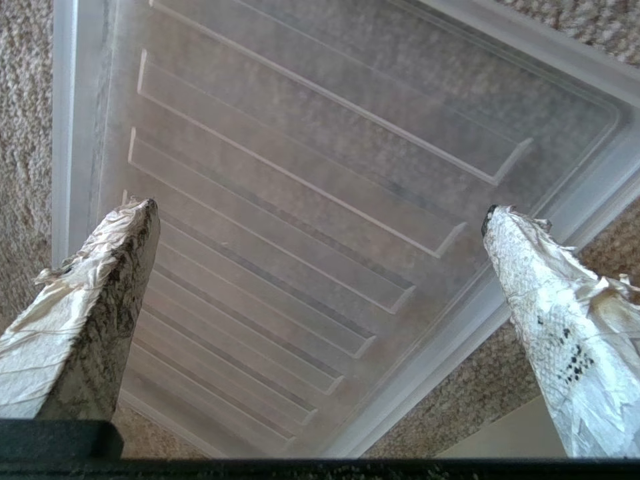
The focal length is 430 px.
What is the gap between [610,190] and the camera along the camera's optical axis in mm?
129

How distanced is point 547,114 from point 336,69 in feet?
0.21

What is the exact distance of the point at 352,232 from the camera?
0.540 ft

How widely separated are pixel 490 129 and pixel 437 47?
29 mm

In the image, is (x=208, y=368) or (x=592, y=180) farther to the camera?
(x=208, y=368)

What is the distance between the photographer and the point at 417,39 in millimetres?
127

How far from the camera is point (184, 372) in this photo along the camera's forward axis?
0.810 feet

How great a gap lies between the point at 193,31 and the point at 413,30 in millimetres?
77

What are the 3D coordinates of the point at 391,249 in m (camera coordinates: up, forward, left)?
(-0.004, 0.162, -0.026)

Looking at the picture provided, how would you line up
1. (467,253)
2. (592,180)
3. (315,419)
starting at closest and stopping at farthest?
(592,180) → (467,253) → (315,419)

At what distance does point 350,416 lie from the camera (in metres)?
0.21

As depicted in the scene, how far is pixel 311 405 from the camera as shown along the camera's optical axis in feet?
0.72

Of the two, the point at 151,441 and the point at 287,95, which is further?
the point at 151,441

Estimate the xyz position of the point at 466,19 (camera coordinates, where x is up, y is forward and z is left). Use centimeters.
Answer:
(6.1, 12.1, -4.0)

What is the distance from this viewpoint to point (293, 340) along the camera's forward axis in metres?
0.20

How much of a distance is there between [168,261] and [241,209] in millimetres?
57

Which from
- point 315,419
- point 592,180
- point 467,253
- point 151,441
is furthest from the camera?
point 151,441

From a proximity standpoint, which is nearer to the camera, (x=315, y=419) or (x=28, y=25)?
(x=28, y=25)

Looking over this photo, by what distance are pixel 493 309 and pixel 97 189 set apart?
0.18m

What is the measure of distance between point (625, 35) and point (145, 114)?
0.16 metres

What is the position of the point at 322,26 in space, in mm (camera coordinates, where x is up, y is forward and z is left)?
(67, 134, 0)

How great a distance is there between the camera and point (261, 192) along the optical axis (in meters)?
0.17

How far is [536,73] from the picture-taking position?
0.12 metres
